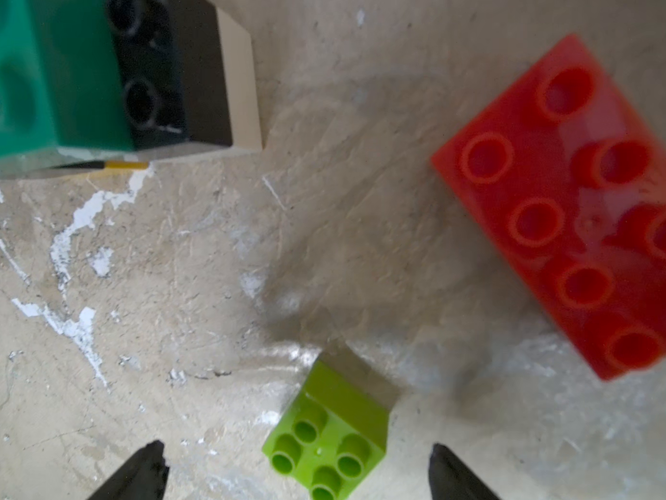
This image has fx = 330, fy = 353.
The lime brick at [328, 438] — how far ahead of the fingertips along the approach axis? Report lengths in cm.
1.1 centimeters

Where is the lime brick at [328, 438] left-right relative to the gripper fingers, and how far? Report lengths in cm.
1.2 centimeters right

